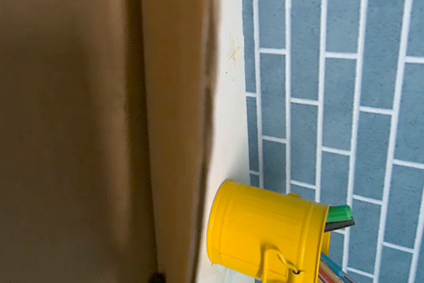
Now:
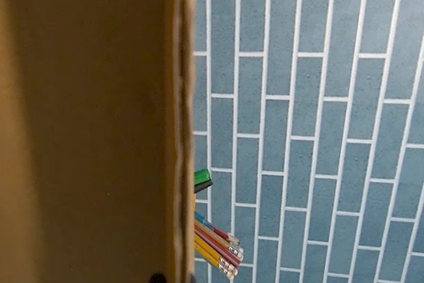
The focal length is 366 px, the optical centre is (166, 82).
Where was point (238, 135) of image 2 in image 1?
[394, 163]
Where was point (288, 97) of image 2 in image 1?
out of view
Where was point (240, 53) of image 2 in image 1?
[407, 59]
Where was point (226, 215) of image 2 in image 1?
[368, 255]
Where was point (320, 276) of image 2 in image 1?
out of view
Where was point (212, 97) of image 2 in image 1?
[361, 111]
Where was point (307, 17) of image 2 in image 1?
out of view
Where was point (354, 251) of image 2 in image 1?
out of view
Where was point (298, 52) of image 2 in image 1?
out of view
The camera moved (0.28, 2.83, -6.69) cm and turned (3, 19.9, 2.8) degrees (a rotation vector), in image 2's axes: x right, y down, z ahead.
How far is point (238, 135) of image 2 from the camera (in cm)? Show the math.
In image 1: (394, 163)
Lens distortion: small, but non-square pixels can throw off triangulation
Depth ≈ 59.1 cm
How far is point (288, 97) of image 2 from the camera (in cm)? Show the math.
In image 1: out of view, so can't triangulate
Depth ≈ 55.3 cm
